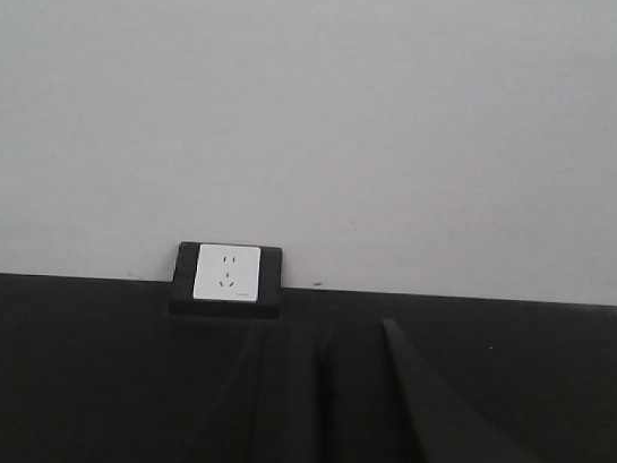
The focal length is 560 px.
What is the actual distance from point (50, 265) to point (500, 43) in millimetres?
691

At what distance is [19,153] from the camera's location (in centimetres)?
75.5

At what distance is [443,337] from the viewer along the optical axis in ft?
2.472

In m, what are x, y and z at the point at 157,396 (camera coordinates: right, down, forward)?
(-0.161, 0.177, 0.616)

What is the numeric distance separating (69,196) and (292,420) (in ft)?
2.529

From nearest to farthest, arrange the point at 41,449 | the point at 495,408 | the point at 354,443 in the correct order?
the point at 354,443 < the point at 41,449 < the point at 495,408

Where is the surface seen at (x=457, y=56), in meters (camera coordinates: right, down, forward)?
(0.194, -0.228, 0.719)

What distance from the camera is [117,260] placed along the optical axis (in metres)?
0.822

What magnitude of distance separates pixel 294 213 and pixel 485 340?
31.1 cm

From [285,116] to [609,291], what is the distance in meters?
0.559

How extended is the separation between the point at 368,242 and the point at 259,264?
6.38 inches

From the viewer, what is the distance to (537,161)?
2.538ft

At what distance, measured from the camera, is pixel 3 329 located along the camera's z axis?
0.702m

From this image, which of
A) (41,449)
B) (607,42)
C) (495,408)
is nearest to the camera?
(41,449)

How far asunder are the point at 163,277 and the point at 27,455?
0.335 metres

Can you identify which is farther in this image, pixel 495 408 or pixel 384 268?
pixel 384 268

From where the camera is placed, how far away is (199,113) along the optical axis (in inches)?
29.13

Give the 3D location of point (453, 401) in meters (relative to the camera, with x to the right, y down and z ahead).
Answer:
(0.023, 0.027, 0.090)

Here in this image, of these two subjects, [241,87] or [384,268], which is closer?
[241,87]

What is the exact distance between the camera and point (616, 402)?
2.167 ft

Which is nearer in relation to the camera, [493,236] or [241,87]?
[241,87]

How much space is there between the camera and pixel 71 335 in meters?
0.701

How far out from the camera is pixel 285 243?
817 mm
